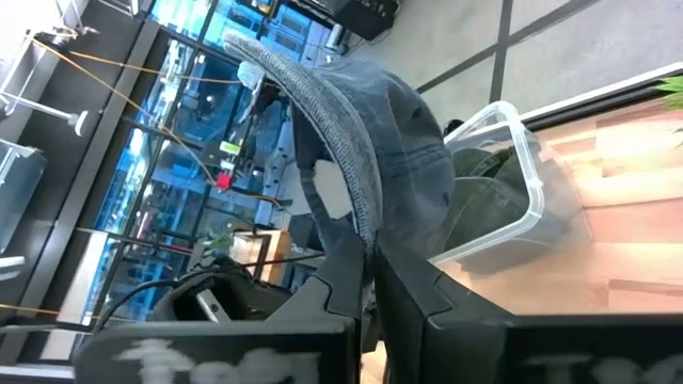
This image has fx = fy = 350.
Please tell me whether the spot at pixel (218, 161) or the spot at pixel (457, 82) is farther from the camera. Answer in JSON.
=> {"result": "spot at pixel (218, 161)"}
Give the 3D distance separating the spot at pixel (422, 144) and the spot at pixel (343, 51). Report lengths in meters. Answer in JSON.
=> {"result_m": 5.08}
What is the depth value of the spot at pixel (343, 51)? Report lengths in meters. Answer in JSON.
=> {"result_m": 4.84}
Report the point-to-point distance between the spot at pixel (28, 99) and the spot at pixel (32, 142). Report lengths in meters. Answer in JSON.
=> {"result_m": 0.43}
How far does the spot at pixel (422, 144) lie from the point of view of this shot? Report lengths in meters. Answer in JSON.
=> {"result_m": 0.14}
